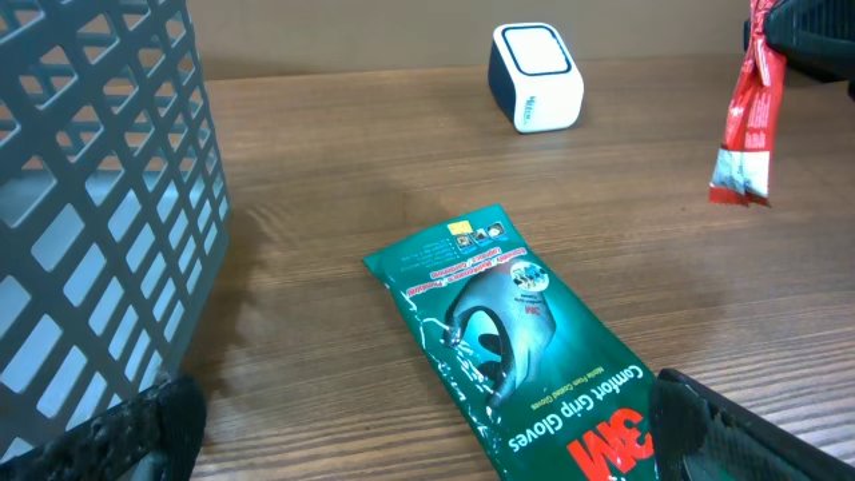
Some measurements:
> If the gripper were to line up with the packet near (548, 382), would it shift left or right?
right
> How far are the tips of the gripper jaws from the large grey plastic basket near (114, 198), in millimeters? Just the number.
180
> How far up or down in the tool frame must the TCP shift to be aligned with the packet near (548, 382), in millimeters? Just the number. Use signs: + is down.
138
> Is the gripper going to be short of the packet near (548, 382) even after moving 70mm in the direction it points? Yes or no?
yes
